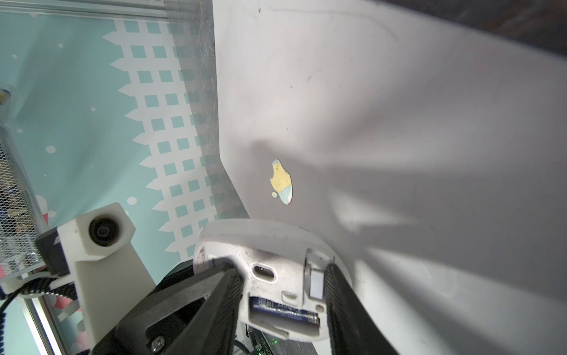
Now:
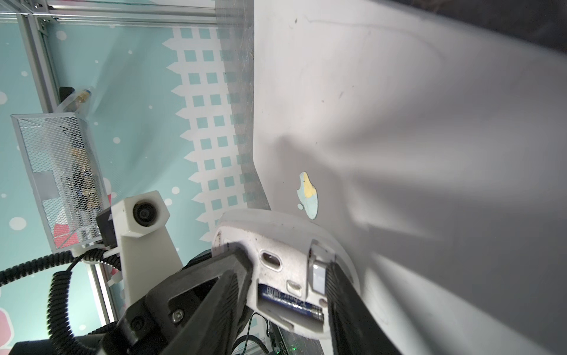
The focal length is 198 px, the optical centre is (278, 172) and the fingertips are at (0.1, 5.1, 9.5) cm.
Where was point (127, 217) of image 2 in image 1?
[82, 238]
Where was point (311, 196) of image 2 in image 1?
[287, 185]
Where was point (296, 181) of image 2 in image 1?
[269, 170]
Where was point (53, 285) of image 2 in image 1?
out of view
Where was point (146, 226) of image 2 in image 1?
[106, 246]
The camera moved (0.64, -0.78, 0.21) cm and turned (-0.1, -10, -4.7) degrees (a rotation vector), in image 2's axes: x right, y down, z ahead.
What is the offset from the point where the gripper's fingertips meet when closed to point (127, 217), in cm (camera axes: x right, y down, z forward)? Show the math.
Match in image 1: (82, 238)
Lens distortion: small
Without the rotation = (82, 238) rotated by (0.1, 10, 4.7) degrees = (137, 216)
Parallax in x = 137 - 127 = 10 px
Pixels from centre = 137 - 278 = -141 px
Depth = (focal length * move right - pixels from centre * move ahead) / parallax = (198 * 0.64 - (-141) * 0.21) / 10 = (126.72 - (-29.61)) / 10 = 156.33 / 10 = 15.6 cm
Right of the camera ~ -11.9 cm
Down from the camera ~ 3.3 cm
From the fingertips = (right, down, depth) - fingertips = (-11.9, 3.3, 15.6) - (0.1, 5.1, 9.5) = (-12.0, -1.8, 6.1) cm
Between the fingers? no
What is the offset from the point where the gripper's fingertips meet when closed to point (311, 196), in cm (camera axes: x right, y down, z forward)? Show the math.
Match in image 1: (287, 185)
Lens distortion: small, but non-square pixels can throw off triangulation
Depth by eye ~ 14.4 cm
Right of the camera = (x - centre x) * depth / focal length = (311 - 278) * 14.4 / 198 = 2.4 cm
Down from the camera = (y - centre y) * depth / focal length = (196 - 172) * 14.4 / 198 = 1.7 cm
From the fingertips = (right, down, depth) - fingertips = (2.4, 1.7, 14.4) - (0.1, 5.1, 9.5) = (2.3, -3.4, 4.9) cm
Between the fingers? no
